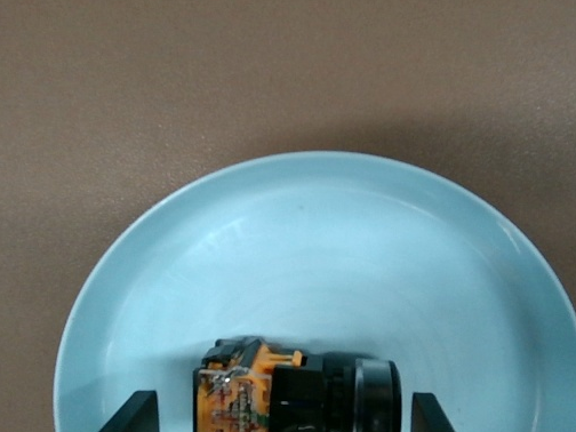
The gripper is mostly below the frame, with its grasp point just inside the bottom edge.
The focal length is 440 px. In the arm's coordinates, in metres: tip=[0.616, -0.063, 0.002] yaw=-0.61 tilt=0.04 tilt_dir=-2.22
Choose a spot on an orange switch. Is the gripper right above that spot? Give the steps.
Orange switch: pixel (253, 410)
Going straight down, the gripper lands at: (284, 418)
Error right in the image ≈ -0.008 m
Error up in the image ≈ 0.015 m
Image right, in the arm's axes = (cos(yaw), sin(yaw)) = (cos(-0.61), sin(-0.61)) = (0.820, -0.573)
Image up, in the arm's axes = (-sin(yaw), cos(yaw)) = (0.573, 0.820)
Move = error right * image right + error up * image up = -0.008 * (0.820, -0.573) + 0.015 * (0.573, 0.820) = (0.002, 0.017) m
New position = tip + move = (0.616, -0.063) + (0.002, 0.017) = (0.618, -0.046) m
Length of the move = sqrt(0.002^2 + 0.017^2) = 0.017 m
Lined up (within 0.02 m)? 0.017 < 0.02, so yes
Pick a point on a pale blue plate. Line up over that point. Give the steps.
Pale blue plate: pixel (320, 247)
Going straight down, the gripper lands at: (284, 418)
Error right in the image ≈ 0.014 m
Error up in the image ≈ 0.064 m
Image right, in the arm's axes = (cos(yaw), sin(yaw)) = (cos(-0.61), sin(-0.61)) = (0.820, -0.573)
Image up, in the arm's axes = (-sin(yaw), cos(yaw)) = (0.573, 0.820)
Move = error right * image right + error up * image up = 0.014 * (0.820, -0.573) + 0.064 * (0.573, 0.820) = (0.048, 0.044) m
New position = tip + move = (0.616, -0.063) + (0.048, 0.044) = (0.664, -0.019) m
Length of the move = sqrt(0.048^2 + 0.044^2) = 0.065 m
Already lined up (within 0.02 m)? 0.065 >= 0.02, so no
